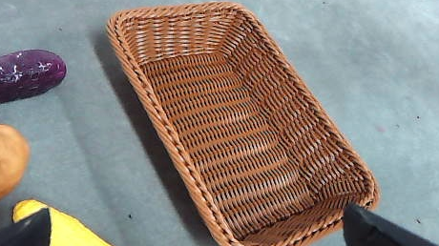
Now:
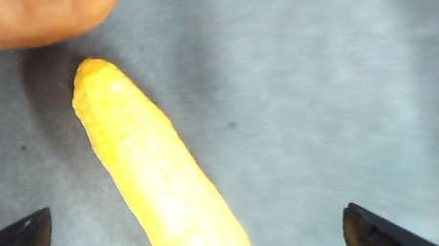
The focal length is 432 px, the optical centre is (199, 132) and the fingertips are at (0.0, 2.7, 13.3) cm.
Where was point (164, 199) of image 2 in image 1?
out of view
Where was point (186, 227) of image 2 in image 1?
out of view
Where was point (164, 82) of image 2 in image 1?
[75, 204]
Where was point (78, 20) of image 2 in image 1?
[4, 178]
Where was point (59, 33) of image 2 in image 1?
out of view
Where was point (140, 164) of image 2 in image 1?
out of view
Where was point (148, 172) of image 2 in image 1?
out of view
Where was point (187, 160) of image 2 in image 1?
[94, 237]
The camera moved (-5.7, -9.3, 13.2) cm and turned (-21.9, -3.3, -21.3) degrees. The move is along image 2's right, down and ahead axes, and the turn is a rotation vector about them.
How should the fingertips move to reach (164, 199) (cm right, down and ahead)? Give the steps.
In image 1: out of view, so can't triangulate
Estimated depth: about 20.1 cm
Right of the camera = (x - centre x) * depth / focal length = (164 - 199) * 20.1 / 432 = -1.6 cm
Down from the camera = (y - centre y) * depth / focal length = (199 - 132) * 20.1 / 432 = 3.1 cm
Offset = (right, down, depth) - fingertips = (-1.6, 3.1, 20.1) - (0.0, 2.7, 13.3) = (-1.6, 0.4, 6.8) cm
Would the fingertips close on that exact spot? no
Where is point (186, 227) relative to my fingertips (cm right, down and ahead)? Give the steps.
In image 1: out of view, so can't triangulate
Estimated depth: about 20.2 cm
Right of the camera = (x - centre x) * depth / focal length = (186 - 199) * 20.2 / 432 = -0.6 cm
Down from the camera = (y - centre y) * depth / focal length = (227 - 132) * 20.2 / 432 = 4.4 cm
Offset = (right, down, depth) - fingertips = (-0.6, 4.4, 20.2) - (0.0, 2.7, 13.3) = (-0.6, 1.7, 6.9) cm
Would the fingertips close on that exact spot? no
